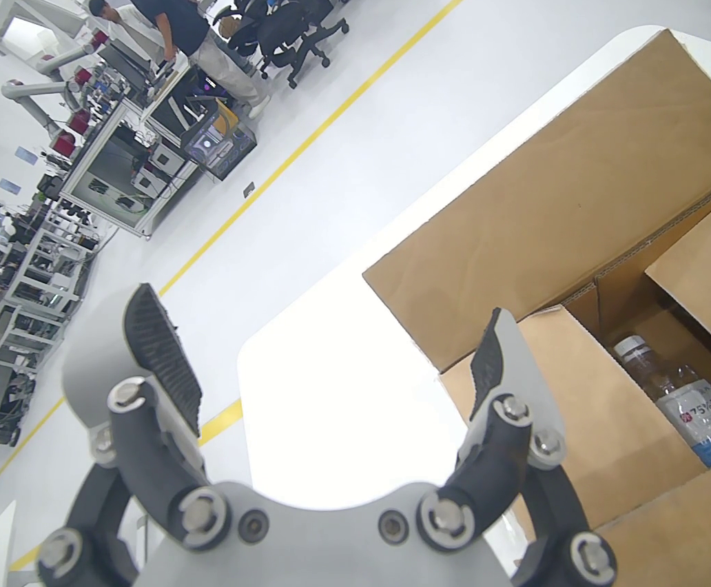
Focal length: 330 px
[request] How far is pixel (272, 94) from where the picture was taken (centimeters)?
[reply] 281.6 cm
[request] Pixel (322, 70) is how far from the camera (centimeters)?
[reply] 243.1 cm
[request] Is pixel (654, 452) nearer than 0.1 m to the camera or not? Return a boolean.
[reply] False
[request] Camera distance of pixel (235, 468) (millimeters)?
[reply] 1423 mm
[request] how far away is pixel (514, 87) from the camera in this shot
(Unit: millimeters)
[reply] 1392 mm
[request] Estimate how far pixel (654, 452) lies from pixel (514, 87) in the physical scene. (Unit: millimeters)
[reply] 1599 mm
